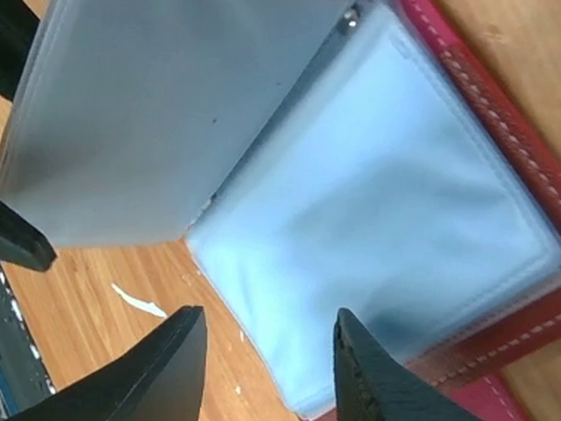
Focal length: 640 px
Query: From the viewpoint of this shot, is the surface at (519, 287) under 60 mm away?
Result: no
Query: Depth check: is the surface at (484, 66) in front of the surface at (305, 135) from the camera's point of view?
Result: yes
Query: In this image, is the surface at (502, 114) over 200 mm away from the camera?
Result: no
Query: What is the depth value of the surface at (70, 287)? In mm, please.
Result: 276 mm
